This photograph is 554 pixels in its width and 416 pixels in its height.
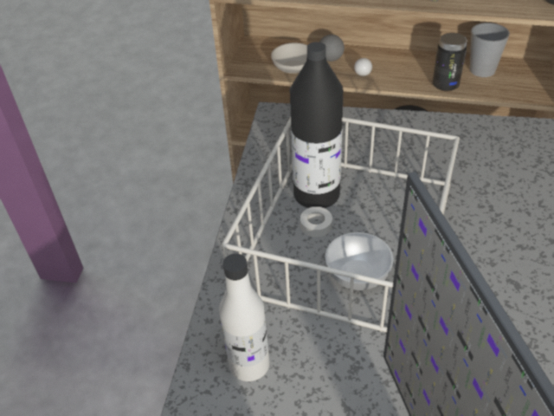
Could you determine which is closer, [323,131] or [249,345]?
[249,345]

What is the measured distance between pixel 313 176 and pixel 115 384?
3.052 ft

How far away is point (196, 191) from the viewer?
2205mm

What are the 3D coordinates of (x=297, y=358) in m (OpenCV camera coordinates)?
(0.030, 0.224, 0.934)

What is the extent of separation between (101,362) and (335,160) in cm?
100.7

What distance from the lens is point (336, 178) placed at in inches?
44.23

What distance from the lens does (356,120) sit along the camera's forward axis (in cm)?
114.7

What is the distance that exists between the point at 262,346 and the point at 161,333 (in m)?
0.986

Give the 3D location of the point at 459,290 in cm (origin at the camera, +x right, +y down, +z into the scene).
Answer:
(15.1, 6.9, 51.8)

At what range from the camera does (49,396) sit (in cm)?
166.3

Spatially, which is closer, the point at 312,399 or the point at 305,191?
the point at 312,399

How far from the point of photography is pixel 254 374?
90.1 cm

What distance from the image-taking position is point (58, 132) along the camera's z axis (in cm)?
249.2

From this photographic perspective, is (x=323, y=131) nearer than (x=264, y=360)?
No

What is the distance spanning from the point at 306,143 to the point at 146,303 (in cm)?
100.7

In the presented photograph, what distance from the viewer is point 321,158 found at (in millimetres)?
1069

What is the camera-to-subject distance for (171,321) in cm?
181.5

